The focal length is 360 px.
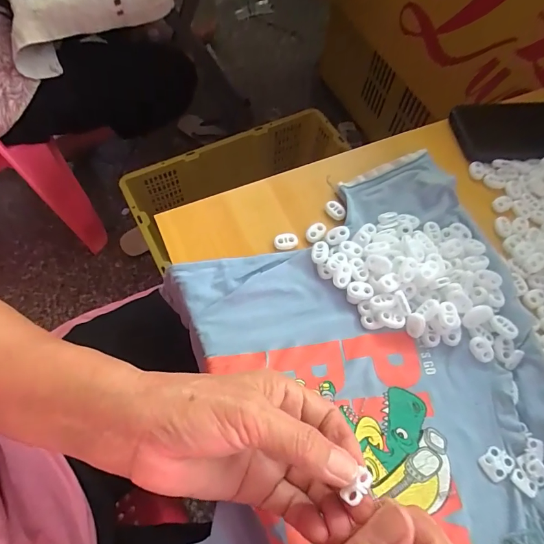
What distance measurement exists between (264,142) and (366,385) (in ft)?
2.16

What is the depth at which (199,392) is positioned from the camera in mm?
192

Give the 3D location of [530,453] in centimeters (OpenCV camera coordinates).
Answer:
(19.1, 13.4, 26.8)

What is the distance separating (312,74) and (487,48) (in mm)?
823

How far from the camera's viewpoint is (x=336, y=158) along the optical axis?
394 mm

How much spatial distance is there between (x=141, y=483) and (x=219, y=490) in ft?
0.15

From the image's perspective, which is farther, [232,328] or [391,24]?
[391,24]

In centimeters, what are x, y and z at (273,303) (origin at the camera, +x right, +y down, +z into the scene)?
(0.1, 2.7, 31.6)

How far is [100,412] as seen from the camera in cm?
19.7

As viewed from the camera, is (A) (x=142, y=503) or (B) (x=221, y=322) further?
(A) (x=142, y=503)

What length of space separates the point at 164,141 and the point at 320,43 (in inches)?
25.72

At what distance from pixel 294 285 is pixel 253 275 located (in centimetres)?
3.7

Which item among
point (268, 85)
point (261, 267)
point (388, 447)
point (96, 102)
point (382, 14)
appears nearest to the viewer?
point (388, 447)

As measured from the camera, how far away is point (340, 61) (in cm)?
126.1

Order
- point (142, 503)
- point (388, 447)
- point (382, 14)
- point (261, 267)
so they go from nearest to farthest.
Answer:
point (388, 447) → point (261, 267) → point (142, 503) → point (382, 14)

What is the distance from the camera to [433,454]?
272 mm

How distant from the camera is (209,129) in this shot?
1123 mm

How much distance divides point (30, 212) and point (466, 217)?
3.744 ft

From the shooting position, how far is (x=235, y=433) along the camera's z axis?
0.603 ft

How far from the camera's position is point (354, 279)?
0.32 metres

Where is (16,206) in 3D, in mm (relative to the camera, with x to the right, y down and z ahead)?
(-730, -188, 1037)

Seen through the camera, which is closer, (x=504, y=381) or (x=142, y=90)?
(x=504, y=381)

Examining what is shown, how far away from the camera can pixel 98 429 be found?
19.6cm
